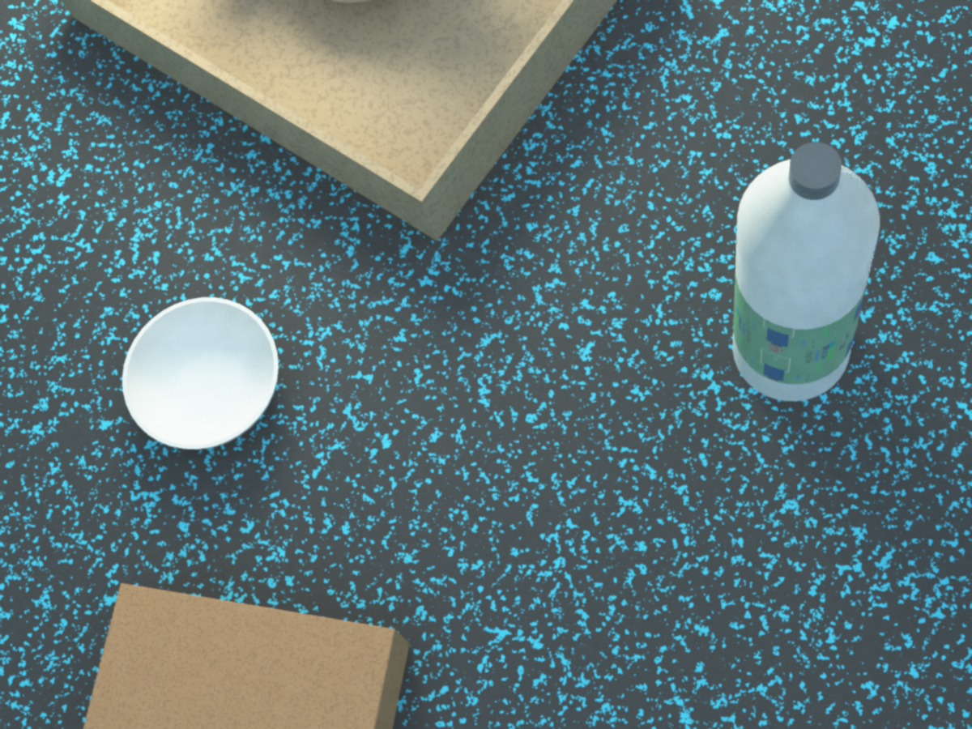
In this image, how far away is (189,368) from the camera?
51.02 inches

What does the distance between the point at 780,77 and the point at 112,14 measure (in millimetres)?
547

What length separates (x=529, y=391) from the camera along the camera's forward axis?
1.26 metres

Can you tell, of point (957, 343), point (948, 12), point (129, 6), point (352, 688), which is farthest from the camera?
point (129, 6)

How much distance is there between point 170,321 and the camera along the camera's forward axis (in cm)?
128.9

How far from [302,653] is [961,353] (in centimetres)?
53.5

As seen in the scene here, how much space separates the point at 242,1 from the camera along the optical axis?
1405 millimetres

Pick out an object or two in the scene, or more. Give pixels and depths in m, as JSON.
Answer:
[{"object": "bottle", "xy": [801, 272], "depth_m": 1.004}]

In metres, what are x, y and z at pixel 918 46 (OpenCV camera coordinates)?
(0.348, -0.256, 1.311)

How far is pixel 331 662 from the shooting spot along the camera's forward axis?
1145 mm

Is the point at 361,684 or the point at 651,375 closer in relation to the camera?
the point at 361,684

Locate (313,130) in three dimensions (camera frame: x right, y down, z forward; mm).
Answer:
(-135, -182, 1271)

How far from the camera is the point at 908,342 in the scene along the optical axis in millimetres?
1231

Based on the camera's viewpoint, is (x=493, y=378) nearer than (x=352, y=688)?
No

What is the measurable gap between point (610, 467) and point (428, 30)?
411mm

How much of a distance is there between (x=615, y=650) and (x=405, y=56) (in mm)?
526

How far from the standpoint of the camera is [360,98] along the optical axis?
1.36m

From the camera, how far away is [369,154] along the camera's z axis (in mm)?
1339
